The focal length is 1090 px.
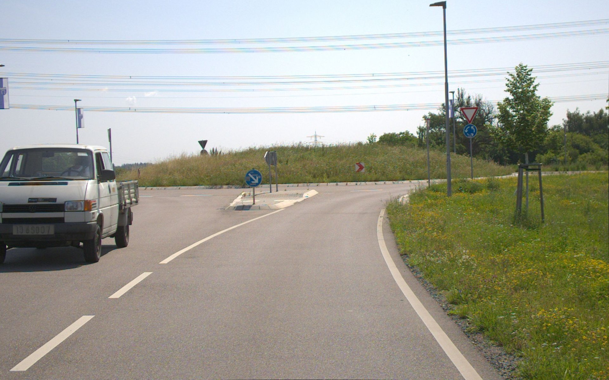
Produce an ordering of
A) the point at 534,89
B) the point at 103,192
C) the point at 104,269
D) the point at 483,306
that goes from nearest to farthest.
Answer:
the point at 483,306 < the point at 104,269 < the point at 103,192 < the point at 534,89

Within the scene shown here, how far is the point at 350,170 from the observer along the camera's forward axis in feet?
193

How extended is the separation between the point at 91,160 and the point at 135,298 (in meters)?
6.69

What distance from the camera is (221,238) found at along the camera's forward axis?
22.7 m

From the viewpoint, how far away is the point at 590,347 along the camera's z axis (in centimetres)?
835

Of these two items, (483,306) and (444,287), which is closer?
(483,306)

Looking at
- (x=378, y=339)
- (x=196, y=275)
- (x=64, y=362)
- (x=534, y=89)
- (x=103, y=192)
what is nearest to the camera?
(x=64, y=362)

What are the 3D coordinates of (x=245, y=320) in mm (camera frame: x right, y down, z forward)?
(-558, 1317, 10682)

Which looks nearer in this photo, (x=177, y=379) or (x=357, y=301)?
(x=177, y=379)

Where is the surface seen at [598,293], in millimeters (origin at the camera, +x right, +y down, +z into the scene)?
(3109, 1119, 11432)

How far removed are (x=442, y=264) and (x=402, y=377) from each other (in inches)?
269

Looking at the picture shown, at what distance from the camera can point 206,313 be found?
11.2 m

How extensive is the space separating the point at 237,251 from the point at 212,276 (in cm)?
416

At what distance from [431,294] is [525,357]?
4007 millimetres

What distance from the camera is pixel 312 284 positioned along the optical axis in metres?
13.9

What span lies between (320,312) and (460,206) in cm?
2174

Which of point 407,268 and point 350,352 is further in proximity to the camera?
point 407,268

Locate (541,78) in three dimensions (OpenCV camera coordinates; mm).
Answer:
(6803, -3045, 30958)

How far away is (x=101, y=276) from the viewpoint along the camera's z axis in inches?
594

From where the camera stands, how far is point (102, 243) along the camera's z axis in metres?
17.8

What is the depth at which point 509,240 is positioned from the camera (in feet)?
58.6

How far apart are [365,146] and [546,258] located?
165 feet

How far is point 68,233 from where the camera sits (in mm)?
17262
